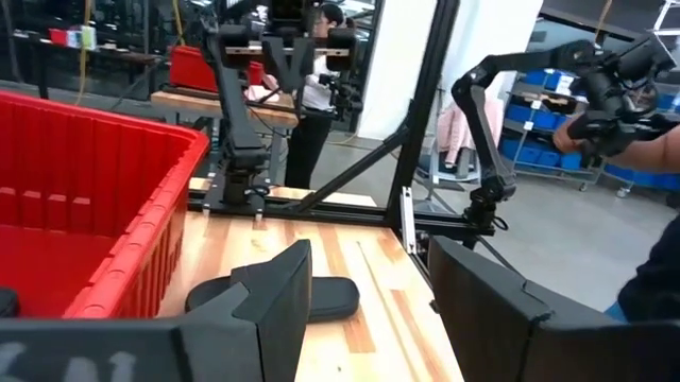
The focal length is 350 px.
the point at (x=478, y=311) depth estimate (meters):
0.08
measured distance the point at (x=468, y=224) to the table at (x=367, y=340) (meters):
0.52
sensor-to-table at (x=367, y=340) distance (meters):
0.48
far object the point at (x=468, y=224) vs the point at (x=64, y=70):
point at (x=64, y=70)
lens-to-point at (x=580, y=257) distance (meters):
3.20
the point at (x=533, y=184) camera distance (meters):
5.40
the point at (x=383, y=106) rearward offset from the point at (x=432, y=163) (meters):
2.18
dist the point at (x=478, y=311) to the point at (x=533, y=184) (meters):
6.11
